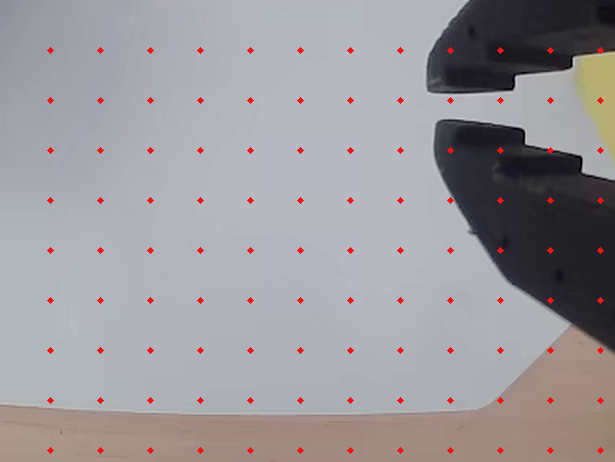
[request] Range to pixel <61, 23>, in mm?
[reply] 229
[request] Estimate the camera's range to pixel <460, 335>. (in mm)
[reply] 348
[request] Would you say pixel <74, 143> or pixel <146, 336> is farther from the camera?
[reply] pixel <146, 336>
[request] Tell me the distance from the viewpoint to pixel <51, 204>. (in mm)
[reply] 265
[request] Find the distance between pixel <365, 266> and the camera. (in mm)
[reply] 315
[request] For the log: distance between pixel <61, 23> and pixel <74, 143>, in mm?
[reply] 54
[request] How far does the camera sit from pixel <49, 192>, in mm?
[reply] 263
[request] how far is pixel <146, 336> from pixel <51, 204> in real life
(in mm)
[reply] 94
